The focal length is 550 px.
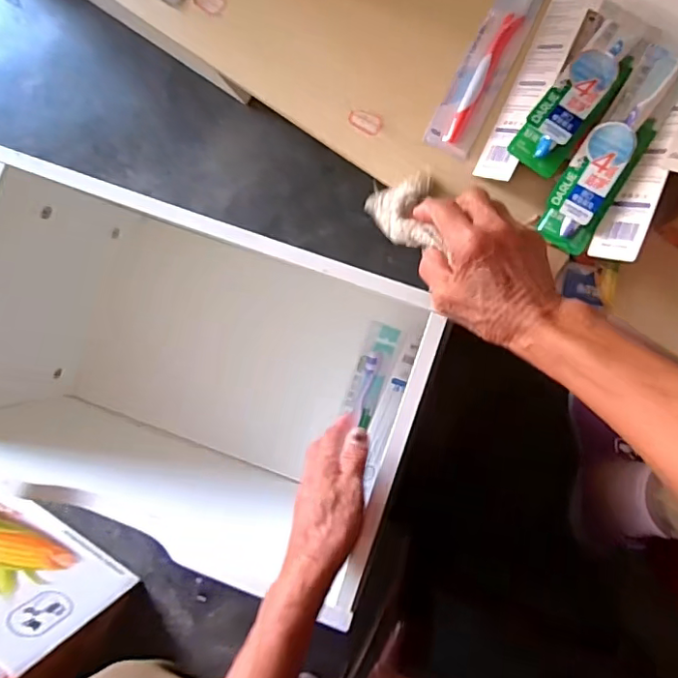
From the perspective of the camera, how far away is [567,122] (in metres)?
0.37

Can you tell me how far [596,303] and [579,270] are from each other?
2.9 centimetres

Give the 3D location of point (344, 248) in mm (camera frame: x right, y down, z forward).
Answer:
(13, -130, 759)

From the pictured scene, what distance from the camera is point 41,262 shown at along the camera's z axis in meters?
0.66

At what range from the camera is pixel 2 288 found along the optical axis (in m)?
0.64

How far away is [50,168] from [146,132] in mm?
308

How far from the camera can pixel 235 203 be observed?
80.1cm

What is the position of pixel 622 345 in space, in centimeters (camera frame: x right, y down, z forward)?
(16.7, 0.3, 30.6)

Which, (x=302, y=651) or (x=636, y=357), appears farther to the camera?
(x=302, y=651)

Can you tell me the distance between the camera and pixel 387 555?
0.78 m

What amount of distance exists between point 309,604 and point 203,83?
71.0 centimetres

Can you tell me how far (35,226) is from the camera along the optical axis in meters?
0.64

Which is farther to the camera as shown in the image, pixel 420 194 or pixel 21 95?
pixel 21 95

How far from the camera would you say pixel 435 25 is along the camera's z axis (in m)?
0.44

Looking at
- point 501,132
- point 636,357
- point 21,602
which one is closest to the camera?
point 636,357

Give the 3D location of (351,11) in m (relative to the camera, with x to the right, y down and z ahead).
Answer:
(0.012, -0.294, 0.460)

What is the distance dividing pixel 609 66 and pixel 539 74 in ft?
0.20

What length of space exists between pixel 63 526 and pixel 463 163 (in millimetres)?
728

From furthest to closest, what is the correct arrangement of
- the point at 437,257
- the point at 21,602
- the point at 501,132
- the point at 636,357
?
the point at 21,602 → the point at 501,132 → the point at 437,257 → the point at 636,357

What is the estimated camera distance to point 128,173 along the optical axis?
84.3 cm

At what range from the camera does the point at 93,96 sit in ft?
2.81

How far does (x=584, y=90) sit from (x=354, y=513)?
36.0 cm

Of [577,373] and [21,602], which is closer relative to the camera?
[577,373]
